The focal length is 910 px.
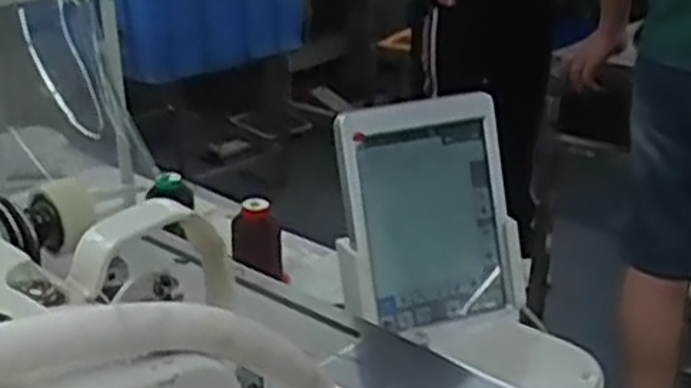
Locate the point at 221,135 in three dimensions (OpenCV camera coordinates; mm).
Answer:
(-393, -185, 2871)

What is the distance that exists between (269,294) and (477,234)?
0.655ft

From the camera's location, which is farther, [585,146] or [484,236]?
[585,146]

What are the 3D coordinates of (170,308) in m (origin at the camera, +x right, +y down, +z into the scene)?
(-0.030, 0.019, 0.154)

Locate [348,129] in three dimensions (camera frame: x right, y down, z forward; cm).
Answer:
(0.2, -5.1, 72.2)

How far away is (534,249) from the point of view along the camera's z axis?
2.425 meters

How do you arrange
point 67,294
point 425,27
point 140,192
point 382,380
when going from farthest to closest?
1. point 425,27
2. point 140,192
3. point 382,380
4. point 67,294

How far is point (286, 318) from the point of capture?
2.253 ft

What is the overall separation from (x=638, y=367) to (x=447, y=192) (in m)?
1.218

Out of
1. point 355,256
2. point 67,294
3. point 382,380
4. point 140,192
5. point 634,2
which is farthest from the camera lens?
point 634,2

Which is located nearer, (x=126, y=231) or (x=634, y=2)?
(x=126, y=231)

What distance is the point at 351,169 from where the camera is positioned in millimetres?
736

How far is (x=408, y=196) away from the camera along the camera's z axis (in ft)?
2.481

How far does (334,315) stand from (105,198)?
0.486 metres

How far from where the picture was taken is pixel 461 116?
76.0cm

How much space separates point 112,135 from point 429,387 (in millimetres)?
592

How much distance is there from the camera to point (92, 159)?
1060 millimetres

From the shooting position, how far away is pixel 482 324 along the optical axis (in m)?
0.796

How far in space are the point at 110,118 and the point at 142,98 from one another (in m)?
1.545

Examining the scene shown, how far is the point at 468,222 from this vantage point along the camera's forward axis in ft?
2.600

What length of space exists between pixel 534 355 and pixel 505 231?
0.115 m

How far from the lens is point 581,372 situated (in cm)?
81.4

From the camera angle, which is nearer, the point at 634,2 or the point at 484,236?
the point at 484,236
